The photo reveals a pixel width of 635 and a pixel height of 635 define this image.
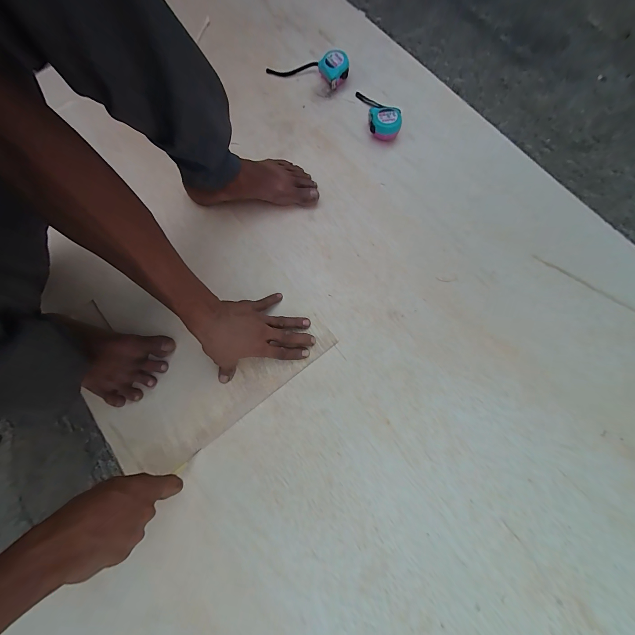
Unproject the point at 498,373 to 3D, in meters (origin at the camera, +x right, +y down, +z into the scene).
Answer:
(0.290, 0.089, 0.468)

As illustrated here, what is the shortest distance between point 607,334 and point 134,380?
29.67 inches

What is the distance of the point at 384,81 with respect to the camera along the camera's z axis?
616 millimetres

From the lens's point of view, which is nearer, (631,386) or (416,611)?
(416,611)

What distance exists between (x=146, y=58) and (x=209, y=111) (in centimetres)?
9.9

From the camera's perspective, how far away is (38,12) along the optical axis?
0.663 ft

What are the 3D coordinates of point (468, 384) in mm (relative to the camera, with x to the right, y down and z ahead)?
(240, 106, 464)

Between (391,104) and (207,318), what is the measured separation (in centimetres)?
58.3

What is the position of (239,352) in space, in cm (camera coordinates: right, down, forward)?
(-10.6, 4.8, 40.0)

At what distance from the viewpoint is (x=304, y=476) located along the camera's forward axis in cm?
43.2

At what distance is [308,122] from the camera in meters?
0.592

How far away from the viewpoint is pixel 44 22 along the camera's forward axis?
0.679 ft

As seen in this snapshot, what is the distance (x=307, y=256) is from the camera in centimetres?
52.3

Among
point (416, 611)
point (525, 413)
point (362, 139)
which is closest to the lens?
point (416, 611)

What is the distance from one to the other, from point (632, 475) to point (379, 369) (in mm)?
390

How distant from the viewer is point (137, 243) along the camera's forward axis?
0.292m

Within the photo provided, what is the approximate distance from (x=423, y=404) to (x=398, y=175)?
1.405ft

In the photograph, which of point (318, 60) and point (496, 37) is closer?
point (318, 60)

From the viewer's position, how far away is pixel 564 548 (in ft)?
1.324

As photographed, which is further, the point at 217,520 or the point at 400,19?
the point at 400,19

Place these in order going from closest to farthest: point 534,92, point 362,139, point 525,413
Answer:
point 525,413 → point 362,139 → point 534,92

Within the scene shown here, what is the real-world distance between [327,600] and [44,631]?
36.8cm

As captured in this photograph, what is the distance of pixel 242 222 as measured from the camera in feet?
1.739
